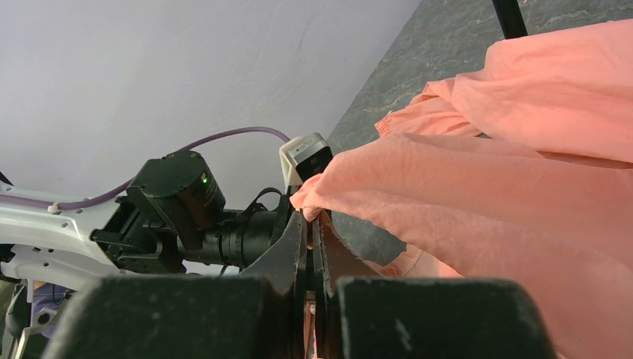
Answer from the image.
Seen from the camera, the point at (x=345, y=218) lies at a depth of 0.445 m.
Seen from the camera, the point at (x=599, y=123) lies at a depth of 0.181 m.
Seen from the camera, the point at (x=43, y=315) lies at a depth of 0.715 m.
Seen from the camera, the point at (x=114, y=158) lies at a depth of 0.708 m.
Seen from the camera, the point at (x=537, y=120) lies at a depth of 0.216 m.
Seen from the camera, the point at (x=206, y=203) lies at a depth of 0.273 m.
